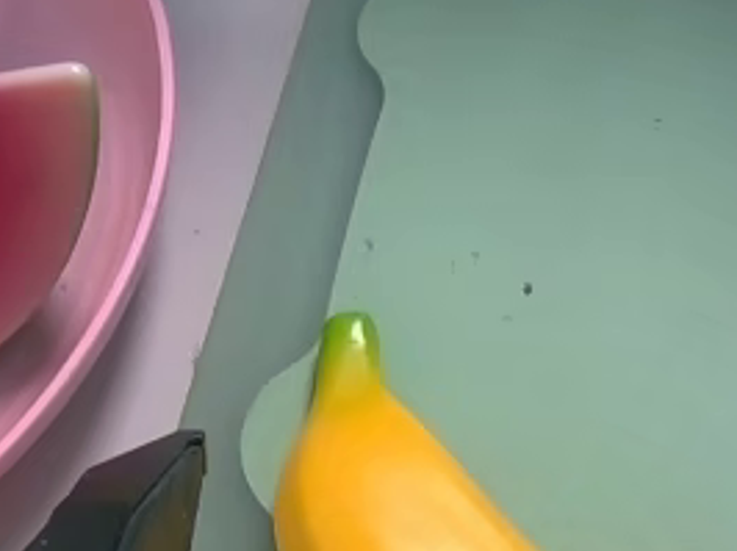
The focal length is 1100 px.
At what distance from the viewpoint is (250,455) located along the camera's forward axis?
0.689 feet

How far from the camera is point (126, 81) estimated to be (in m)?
0.25

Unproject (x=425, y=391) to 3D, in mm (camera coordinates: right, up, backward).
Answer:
(11, -23, -212)

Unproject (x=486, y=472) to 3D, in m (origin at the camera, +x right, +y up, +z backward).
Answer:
(0.022, -0.037, -0.203)

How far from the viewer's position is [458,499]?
6.89 inches

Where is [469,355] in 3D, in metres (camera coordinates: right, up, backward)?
(0.020, -0.016, -0.215)

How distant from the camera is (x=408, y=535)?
17.0cm

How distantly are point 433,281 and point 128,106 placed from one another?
0.08m

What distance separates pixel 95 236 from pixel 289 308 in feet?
0.15

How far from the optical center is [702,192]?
226 mm

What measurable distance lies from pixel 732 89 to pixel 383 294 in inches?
3.46

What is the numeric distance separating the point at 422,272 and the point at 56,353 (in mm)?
75

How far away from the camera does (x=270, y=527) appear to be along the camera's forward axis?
0.20 m

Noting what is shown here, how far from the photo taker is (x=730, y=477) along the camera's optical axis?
0.645 feet

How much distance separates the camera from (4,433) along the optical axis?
0.697 ft

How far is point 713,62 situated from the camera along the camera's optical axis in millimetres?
242

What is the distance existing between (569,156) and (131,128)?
93 mm

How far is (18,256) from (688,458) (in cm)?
12.6
